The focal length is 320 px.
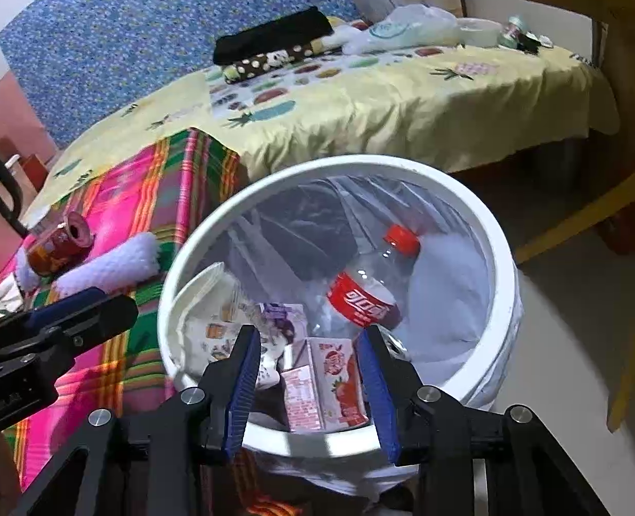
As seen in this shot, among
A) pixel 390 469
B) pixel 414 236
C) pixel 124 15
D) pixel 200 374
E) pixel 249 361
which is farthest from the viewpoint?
pixel 124 15

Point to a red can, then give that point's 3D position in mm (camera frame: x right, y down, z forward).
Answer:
(57,244), at (-286, -14, 264)

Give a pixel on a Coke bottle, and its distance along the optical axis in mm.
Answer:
(364, 299), 268 mm

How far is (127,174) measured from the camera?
1.340 ft

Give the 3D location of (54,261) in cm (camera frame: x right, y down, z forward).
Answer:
(-29.9, 0.4, 27.1)

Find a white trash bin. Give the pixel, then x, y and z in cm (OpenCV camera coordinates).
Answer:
(499, 244), at (11.1, -0.8, 17.2)

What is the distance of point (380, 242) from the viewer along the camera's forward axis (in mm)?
300

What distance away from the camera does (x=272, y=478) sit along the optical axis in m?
0.219

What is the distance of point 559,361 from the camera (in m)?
0.525

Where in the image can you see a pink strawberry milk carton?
(331,384)

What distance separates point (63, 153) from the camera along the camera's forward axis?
1071 millimetres

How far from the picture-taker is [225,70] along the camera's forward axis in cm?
92.3

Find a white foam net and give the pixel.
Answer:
[112, 270]

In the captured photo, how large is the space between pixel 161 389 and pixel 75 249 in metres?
0.223

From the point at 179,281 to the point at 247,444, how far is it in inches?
5.27

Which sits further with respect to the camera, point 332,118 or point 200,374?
point 332,118

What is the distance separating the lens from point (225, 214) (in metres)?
0.263

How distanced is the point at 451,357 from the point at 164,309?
19.4cm

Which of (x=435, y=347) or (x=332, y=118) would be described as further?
(x=332, y=118)

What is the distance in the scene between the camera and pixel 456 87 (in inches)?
20.79

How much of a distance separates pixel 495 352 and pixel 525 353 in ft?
1.956

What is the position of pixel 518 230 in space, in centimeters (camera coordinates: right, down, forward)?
(56.7, -7.6, 76.3)
